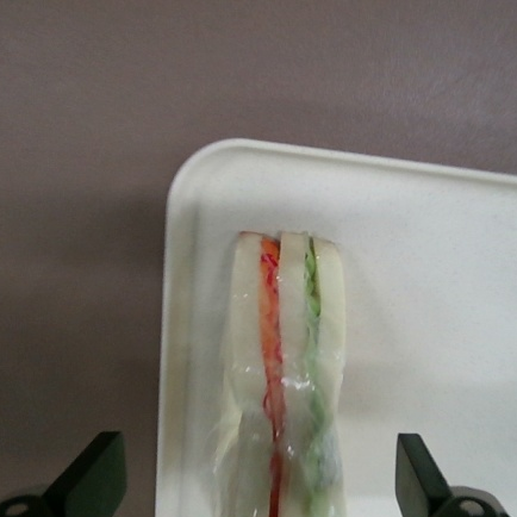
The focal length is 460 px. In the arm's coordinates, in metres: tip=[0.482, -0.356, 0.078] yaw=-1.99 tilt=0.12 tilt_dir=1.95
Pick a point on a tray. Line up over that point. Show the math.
Tray: pixel (511, 298)
Where the gripper would land: (270, 417)
Gap right in the picture ≈ 0.109 m
Gap up in the picture ≈ 0.032 m
Picture right, in the arm's axes = (cos(yaw), sin(yaw)) = (cos(-1.99), sin(-1.99)) = (-0.407, -0.913)
Picture up, in the arm's axes = (-sin(yaw), cos(yaw)) = (0.913, -0.407)
Move = gap right × picture right + gap up × picture up = 0.109 × (-0.407, -0.913) + 0.032 × (0.913, -0.407) = (-0.015, -0.113) m
New position = tip + move = (0.482, -0.356) + (-0.015, -0.113) = (0.467, -0.469) m
Distance to move = √((-0.015)² + (-0.113)²) = 0.114 m
Lined up already (within 0.02 m)? 0.114 ≥ 0.02, so no
